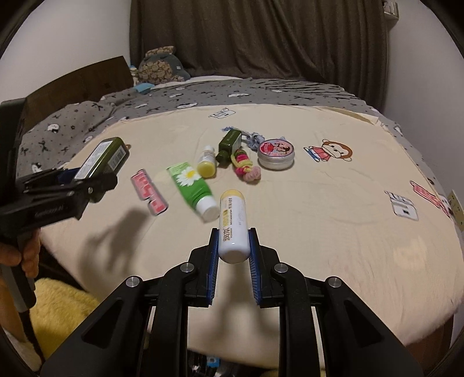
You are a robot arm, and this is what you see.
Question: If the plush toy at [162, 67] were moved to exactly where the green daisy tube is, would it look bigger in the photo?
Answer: yes

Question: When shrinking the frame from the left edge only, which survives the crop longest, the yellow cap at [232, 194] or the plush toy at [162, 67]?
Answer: the yellow cap

